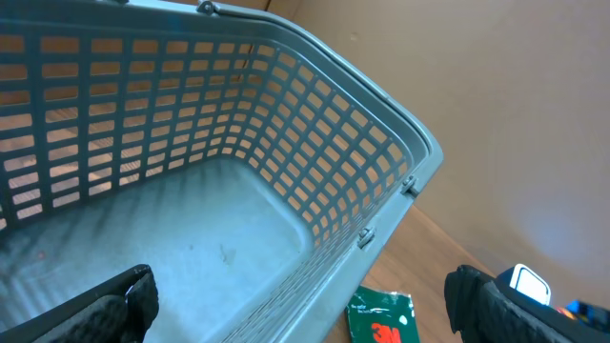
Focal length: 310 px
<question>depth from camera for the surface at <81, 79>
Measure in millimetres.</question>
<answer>281</answer>
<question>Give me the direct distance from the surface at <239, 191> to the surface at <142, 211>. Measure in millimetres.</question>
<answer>151</answer>
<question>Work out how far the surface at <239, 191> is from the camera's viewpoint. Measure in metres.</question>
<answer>0.51</answer>
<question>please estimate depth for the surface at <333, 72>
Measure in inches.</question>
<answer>17</answer>
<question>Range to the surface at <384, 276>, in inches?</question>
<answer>23</answer>
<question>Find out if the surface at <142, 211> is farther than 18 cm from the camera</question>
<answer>Yes.</answer>
